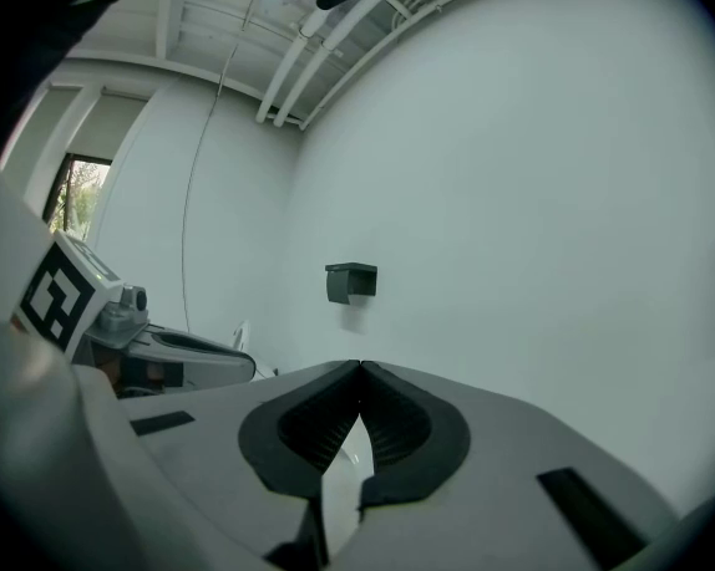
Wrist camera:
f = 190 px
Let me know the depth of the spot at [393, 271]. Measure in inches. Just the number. 22.9
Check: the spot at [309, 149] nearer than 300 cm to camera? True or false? True
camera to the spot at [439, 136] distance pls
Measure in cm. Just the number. 46.6
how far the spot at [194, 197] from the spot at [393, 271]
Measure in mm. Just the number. 1592
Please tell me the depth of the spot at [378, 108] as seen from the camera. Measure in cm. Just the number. 71.3
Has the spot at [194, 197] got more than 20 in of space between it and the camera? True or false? True
